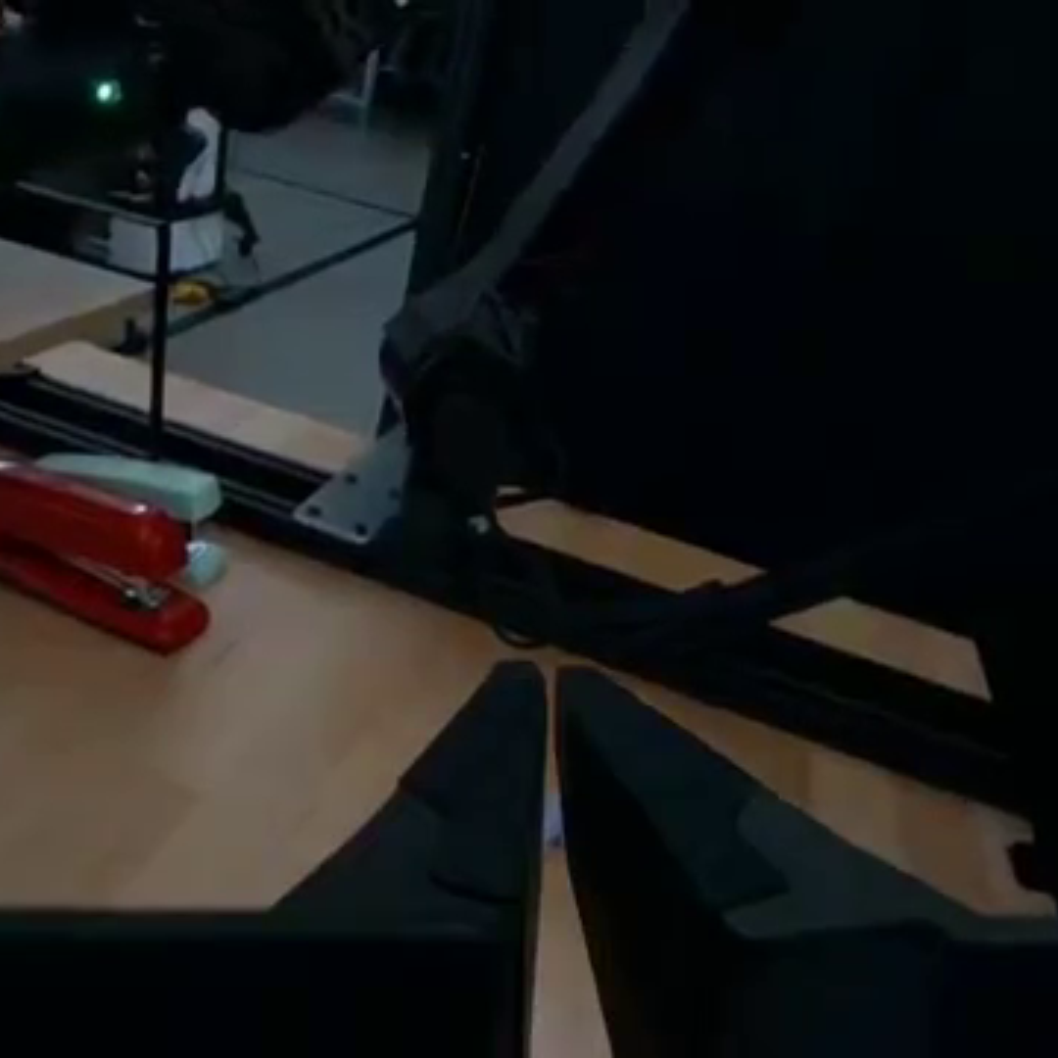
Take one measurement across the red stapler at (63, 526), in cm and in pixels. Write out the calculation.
Physical size ≈ 6.2 cm
Edge pixels: (33, 592), (83, 486)
Size in pixels = √((83 − 33)² + (592 − 486)²) = 117 px
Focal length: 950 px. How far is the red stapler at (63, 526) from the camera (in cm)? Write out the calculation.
Distance = focal length × physical size / size in pixels = 950 × 6.2 / 117 = 50.3 cm
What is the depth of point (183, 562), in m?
0.483
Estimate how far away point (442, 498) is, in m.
0.562
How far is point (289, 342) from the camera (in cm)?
309.7
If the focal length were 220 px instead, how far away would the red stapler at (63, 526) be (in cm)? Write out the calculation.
Distance = focal length × physical size / size in pixels = 220 × 6.2 / 117 = 11.7 cm
